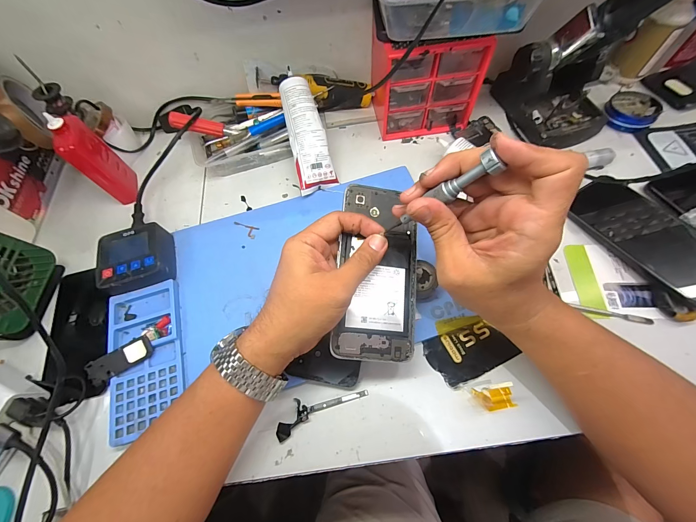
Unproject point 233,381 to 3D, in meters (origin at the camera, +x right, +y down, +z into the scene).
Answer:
(-0.087, 0.092, 0.228)

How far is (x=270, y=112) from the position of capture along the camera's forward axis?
43.2 centimetres

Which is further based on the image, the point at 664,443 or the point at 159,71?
the point at 159,71

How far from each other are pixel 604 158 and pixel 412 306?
33.4 cm

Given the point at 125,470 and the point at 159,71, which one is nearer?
the point at 125,470

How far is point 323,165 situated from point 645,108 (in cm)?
46.6

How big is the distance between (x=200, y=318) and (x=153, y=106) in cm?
34.7

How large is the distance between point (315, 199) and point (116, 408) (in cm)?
30.0

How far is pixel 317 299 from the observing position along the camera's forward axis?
228 mm

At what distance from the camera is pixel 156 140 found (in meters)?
0.468

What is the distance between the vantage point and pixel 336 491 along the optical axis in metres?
0.422

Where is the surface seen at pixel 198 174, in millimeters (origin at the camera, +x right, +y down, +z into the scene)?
(-211, -122, 423)

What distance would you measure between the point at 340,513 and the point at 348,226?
39.7 cm

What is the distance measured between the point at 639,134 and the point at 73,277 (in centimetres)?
78.2

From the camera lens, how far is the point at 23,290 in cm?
31.7

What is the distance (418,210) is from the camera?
20.8 centimetres

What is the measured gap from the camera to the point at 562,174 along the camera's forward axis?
0.173 metres

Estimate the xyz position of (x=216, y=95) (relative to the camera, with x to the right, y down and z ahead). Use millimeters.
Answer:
(-191, -240, 434)

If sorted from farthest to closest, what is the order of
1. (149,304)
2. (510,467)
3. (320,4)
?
(510,467) > (320,4) > (149,304)

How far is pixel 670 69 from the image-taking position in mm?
481

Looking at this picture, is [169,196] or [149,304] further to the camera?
[169,196]

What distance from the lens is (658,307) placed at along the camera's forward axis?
309mm

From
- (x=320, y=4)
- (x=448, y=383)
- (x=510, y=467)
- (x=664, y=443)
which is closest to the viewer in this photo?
(x=664, y=443)
